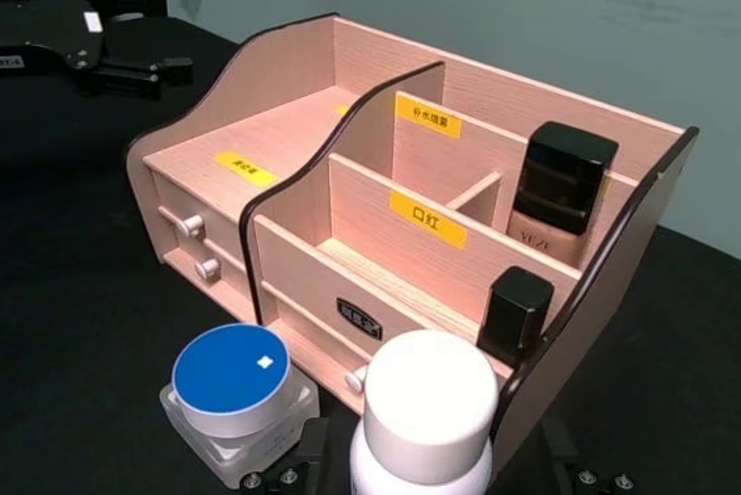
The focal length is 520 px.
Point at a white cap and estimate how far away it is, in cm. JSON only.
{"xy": [432, 385], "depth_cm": 13.4}
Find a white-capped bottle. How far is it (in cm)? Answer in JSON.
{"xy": [420, 454], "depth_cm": 12.9}
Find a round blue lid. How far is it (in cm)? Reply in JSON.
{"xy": [236, 365], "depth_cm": 24.2}
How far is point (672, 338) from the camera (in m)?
0.34
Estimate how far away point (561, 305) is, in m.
0.24
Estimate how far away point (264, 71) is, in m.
0.37
